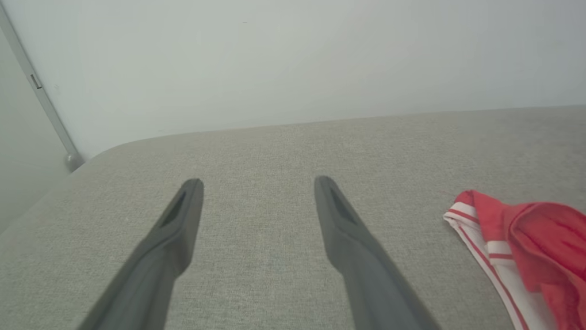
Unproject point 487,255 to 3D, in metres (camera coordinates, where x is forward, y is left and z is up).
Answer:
(0.227, -0.153, -0.071)

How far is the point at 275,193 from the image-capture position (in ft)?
1.05

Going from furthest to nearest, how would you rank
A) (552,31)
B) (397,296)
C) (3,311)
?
(552,31), (3,311), (397,296)

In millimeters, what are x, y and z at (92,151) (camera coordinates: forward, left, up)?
(782, 586, 41)

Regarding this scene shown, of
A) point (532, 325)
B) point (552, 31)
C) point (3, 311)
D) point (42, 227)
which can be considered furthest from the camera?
point (552, 31)

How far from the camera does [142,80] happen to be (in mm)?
668

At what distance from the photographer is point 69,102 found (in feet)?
2.31

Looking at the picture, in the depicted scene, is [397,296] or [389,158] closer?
[397,296]

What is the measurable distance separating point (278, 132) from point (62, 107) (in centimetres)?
65.3

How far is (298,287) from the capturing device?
0.22 metres

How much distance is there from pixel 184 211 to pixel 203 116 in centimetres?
66.9

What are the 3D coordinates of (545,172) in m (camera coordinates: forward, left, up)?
(0.312, -0.271, -0.008)

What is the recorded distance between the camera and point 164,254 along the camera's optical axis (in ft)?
0.24

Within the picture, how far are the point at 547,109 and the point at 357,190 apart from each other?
1.327 ft

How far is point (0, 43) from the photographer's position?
0.57 metres

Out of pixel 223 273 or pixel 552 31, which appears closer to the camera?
pixel 223 273

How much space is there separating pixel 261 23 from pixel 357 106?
0.29 meters

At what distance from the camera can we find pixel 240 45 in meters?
0.62

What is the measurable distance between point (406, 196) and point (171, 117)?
0.62m

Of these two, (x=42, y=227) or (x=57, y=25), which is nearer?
(x=42, y=227)

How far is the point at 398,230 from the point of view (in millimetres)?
260

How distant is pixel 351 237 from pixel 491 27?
0.70 meters

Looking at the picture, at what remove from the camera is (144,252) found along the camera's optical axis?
72mm
